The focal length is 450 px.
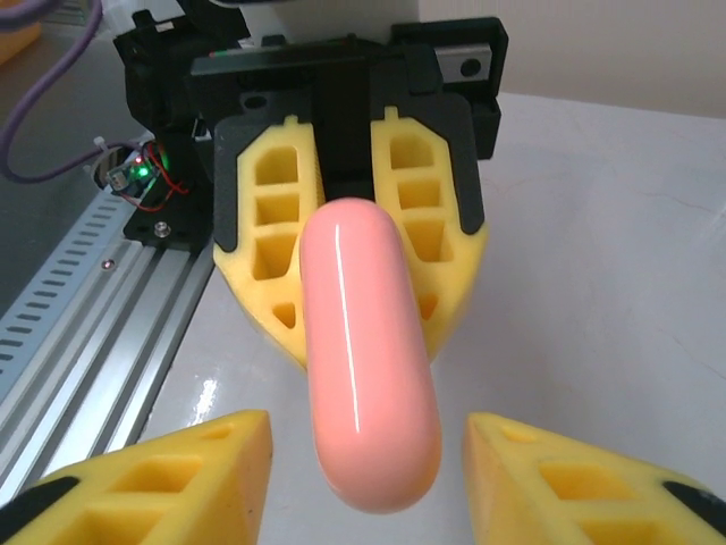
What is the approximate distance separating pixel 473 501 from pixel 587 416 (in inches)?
10.18

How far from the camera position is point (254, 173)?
111 mm

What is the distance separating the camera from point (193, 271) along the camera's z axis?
0.365 meters

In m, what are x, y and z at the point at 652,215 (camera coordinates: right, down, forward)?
(0.290, -0.057, 0.439)

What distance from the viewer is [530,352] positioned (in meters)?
0.331

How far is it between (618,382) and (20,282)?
0.459 m

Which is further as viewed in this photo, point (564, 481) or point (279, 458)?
point (279, 458)

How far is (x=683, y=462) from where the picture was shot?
0.284 metres

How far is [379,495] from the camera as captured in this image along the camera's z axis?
72 millimetres

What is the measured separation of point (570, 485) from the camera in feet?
0.233

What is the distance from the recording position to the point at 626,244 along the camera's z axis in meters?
0.411

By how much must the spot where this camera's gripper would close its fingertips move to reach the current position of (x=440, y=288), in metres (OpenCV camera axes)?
(0.017, -0.030, 0.007)

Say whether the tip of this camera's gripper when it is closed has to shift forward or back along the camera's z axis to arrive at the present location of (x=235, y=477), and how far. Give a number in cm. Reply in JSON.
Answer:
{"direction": "back", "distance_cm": 2.4}

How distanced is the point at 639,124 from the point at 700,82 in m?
0.159

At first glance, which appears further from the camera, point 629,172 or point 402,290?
point 629,172

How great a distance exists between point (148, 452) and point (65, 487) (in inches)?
0.48

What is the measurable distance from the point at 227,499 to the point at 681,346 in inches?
15.10

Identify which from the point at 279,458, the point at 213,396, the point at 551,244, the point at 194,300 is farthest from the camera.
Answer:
the point at 551,244

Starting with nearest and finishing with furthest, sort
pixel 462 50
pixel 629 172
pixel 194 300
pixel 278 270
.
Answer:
pixel 278 270 → pixel 462 50 → pixel 194 300 → pixel 629 172

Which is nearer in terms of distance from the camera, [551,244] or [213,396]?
[213,396]

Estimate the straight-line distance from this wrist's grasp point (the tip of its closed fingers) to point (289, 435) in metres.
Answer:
0.205

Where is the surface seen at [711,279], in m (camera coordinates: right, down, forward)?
(0.309, 0.006, 0.388)

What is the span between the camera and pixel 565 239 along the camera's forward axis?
0.411 meters

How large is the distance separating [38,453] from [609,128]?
25.12 inches

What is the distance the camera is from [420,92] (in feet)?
0.379

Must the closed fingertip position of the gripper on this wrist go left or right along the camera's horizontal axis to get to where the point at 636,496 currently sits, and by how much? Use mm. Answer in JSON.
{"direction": "right", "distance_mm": 36}

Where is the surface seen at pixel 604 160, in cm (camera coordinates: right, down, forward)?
(27.3, -12.5, 49.6)
